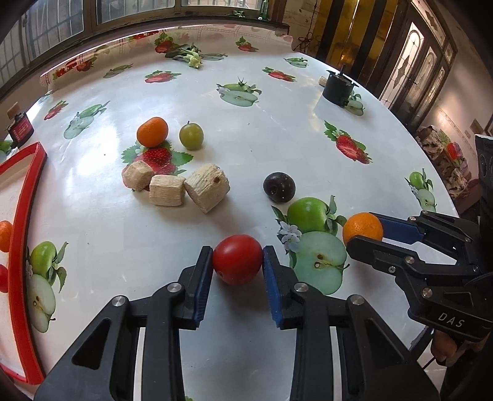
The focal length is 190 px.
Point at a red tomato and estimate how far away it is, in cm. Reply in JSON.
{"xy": [236, 259], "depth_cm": 10.6}
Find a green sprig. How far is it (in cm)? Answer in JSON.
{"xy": [189, 57], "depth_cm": 33.2}
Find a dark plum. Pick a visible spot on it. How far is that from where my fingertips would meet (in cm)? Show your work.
Where the fingertips would meet: pixel (236, 251), depth ≈ 13.1 cm
Dark plum: pixel (279, 187), depth ≈ 15.4 cm
Ahead = object depth − fingertip depth = 15.4 − 13.1 = 2.3 cm
Right of the fingertips ≈ 3.5 cm
Down from the fingertips ≈ -4.7 cm
Total distance = √(ahead² + right² + down²) = √(2.3² + 3.5² + (-4.7)²) = 6.3 cm
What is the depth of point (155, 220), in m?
0.14
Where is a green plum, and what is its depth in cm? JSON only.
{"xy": [191, 136], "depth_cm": 17.8}
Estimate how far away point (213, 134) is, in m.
0.21
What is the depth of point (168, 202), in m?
0.14
